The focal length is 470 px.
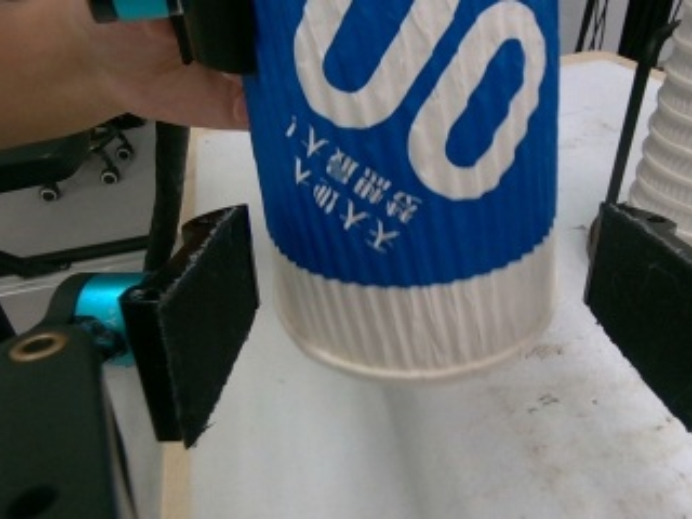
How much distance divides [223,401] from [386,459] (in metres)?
0.09

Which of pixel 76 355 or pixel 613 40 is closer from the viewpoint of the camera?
pixel 76 355

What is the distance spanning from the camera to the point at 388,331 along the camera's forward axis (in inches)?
3.61

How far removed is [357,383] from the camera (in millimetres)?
234

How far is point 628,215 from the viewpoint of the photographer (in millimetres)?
93

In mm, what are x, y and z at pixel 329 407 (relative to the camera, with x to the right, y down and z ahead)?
(-7, 71, 226)

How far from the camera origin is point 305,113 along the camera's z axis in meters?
0.08

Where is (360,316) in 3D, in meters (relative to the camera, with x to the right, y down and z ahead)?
(0.003, 0.011, 0.092)

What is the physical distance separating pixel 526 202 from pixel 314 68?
0.04 metres

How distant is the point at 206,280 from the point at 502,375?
0.18 meters

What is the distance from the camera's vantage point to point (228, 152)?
1.533ft

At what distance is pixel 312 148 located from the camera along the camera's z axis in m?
0.08

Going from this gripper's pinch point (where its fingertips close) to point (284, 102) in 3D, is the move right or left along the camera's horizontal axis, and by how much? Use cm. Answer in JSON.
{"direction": "left", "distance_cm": 2.8}

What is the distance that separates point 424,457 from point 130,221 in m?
1.63

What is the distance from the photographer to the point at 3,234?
1.66m

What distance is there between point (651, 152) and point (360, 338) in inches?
8.70

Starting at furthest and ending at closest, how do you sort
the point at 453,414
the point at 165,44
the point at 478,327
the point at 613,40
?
the point at 613,40
the point at 453,414
the point at 165,44
the point at 478,327

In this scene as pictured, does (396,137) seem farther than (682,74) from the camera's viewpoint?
No

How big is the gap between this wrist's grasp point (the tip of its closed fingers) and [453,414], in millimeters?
125

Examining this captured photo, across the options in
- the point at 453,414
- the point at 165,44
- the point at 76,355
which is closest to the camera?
the point at 76,355

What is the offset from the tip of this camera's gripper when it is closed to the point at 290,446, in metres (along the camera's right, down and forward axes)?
(-0.042, 0.077, 0.101)

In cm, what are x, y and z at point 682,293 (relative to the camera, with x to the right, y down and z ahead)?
(5.8, 0.6, 7.6)

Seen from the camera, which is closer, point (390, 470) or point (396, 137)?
point (396, 137)

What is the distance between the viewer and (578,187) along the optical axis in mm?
347

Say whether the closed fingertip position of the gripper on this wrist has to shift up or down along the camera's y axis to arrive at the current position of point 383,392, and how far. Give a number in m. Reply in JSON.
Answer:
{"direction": "down", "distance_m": 0.058}

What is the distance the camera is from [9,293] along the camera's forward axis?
1395 millimetres

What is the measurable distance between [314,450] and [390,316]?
14.2 cm
